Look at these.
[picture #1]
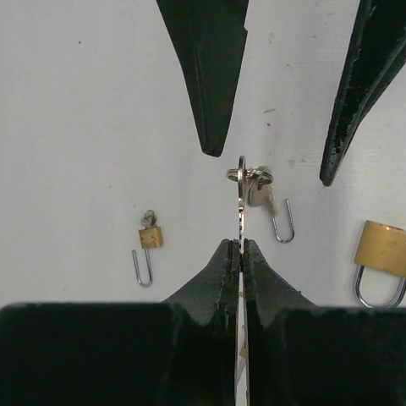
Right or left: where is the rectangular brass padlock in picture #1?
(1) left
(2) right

2

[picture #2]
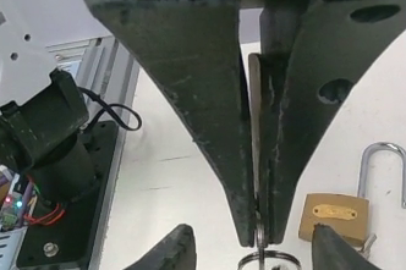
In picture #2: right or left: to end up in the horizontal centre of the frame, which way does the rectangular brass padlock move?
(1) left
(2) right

1

